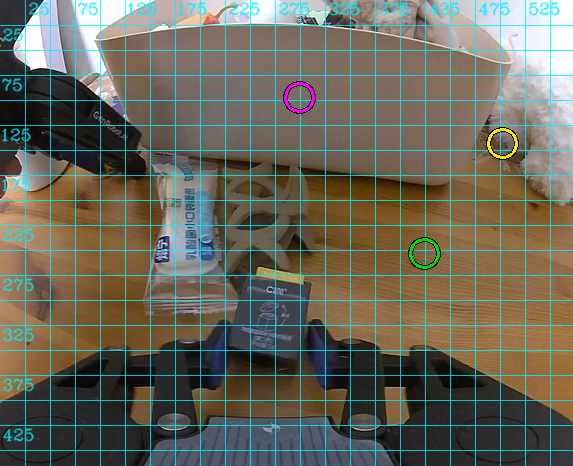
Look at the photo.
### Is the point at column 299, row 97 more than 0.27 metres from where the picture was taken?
No.

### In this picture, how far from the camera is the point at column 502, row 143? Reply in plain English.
It's 0.260 metres away.

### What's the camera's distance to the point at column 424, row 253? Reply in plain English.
0.190 metres or so.

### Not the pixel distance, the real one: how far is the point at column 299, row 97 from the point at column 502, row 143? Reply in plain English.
Looks like 0.226 metres.

